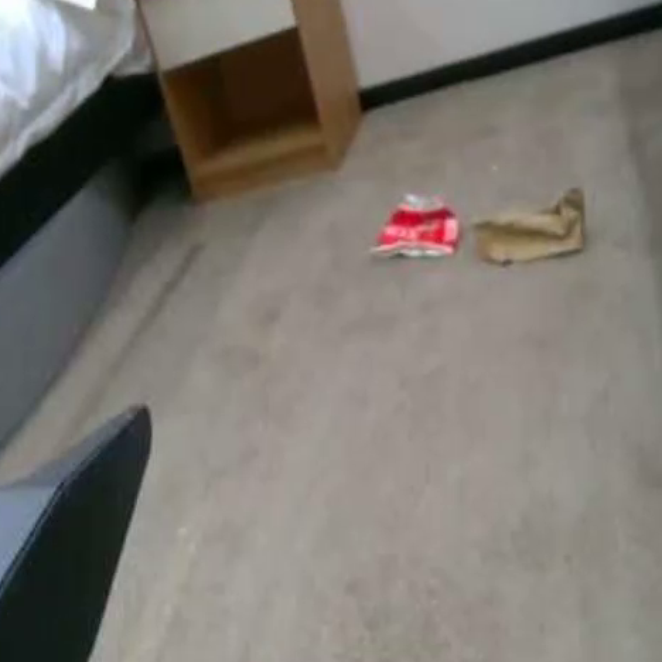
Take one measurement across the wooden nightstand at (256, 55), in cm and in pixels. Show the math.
Real size ≈ 47.4 cm
Opposite edges: (162, 81), (345, 32)
Size in pixels = sqrt((345 - 162)^2 + (81 - 32)^2) = 189 px
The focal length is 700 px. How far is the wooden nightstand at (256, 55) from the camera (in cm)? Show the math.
Distance = focal length * real size / size in pixels = 700 * 47.4 / 189 = 175.6 cm
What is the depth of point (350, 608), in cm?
74.3
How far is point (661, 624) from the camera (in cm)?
62.7
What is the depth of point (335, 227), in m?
1.462
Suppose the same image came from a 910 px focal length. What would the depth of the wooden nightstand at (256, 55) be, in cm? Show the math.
Distance = focal length * real size / size in pixels = 910 * 47.4 / 189 = 228.2 cm
